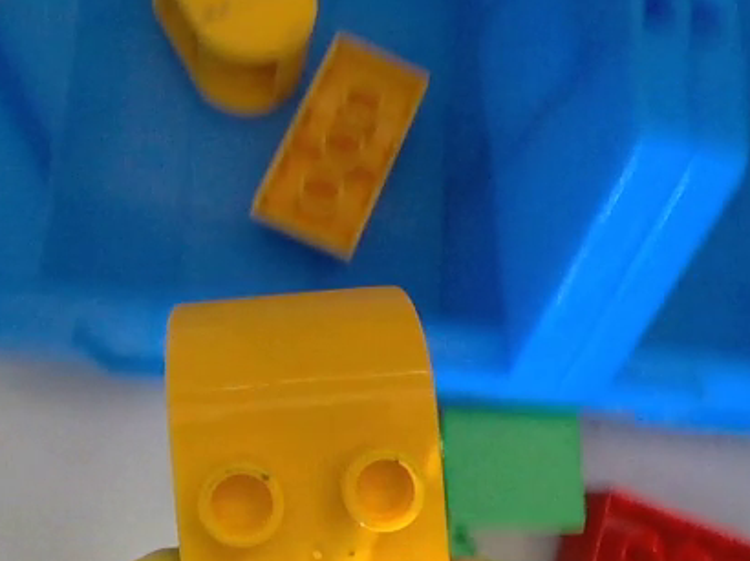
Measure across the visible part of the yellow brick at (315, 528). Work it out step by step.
True size ≈ 2.9 cm
Opposite edges: (181, 539), (443, 518)
Size in pixels = √((443 − 181)² + (539 − 518)²) = 263 px
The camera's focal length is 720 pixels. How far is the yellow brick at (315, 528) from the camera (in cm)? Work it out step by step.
Depth = focal length × true size ÷ size in pixels = 720 × 2.9 ÷ 263 = 7.9 cm
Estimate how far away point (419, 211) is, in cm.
23.6
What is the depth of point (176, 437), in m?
0.083
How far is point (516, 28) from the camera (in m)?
0.190
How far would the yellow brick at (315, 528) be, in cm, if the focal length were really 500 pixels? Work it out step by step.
Depth = focal length × true size ÷ size in pixels = 500 × 2.9 ÷ 263 = 5.5 cm
